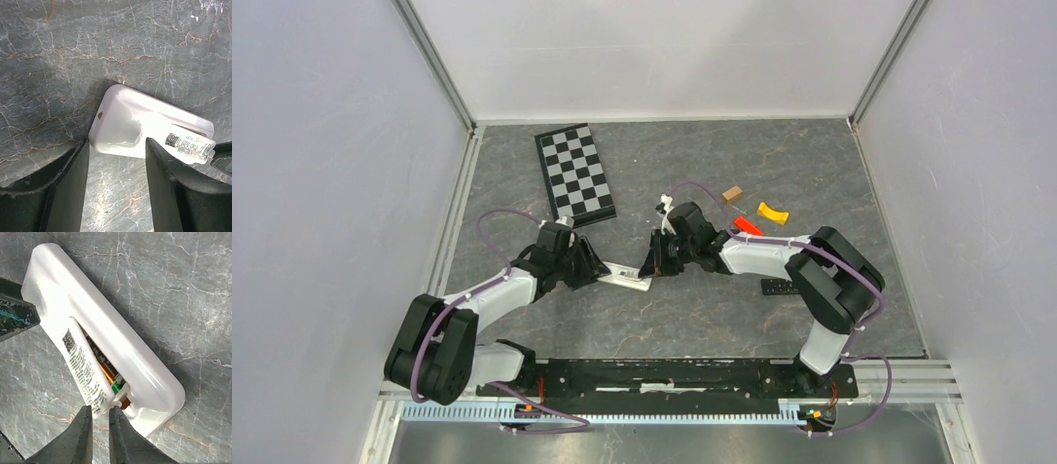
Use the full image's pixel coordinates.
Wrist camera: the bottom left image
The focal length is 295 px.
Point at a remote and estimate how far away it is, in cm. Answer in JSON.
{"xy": [116, 349], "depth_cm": 15.5}
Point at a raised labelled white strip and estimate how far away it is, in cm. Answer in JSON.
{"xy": [83, 367], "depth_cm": 16.4}
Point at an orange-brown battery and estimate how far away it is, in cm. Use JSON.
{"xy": [111, 377], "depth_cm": 16.0}
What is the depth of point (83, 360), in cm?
16.3
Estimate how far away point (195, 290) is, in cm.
13.7
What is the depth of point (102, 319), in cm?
15.9
